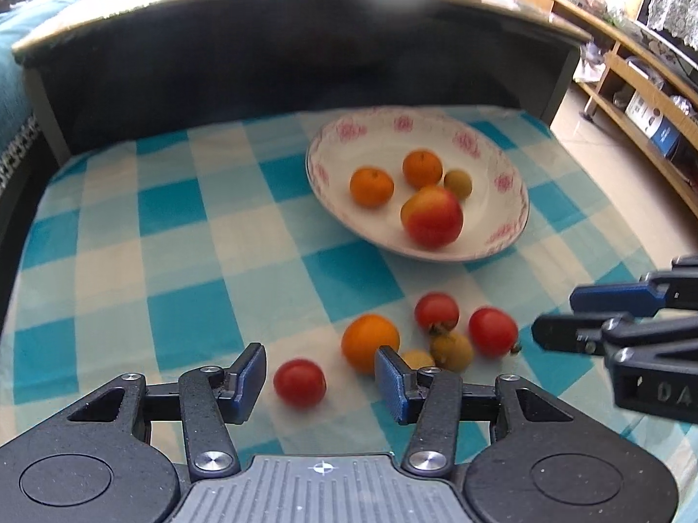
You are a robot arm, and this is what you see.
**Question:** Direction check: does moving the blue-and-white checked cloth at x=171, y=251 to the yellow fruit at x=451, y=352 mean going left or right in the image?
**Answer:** right

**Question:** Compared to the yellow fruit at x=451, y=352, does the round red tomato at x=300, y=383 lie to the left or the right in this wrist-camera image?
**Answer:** left

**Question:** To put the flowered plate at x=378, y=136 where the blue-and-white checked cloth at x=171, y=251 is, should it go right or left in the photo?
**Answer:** left

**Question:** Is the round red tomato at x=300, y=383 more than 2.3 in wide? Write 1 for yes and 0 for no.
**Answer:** 0

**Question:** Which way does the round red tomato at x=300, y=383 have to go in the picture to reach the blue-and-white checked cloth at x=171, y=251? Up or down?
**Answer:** up

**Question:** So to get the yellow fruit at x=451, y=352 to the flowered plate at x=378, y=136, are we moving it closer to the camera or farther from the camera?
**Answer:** farther

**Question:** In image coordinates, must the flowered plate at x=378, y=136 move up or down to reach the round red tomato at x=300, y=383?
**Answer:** down

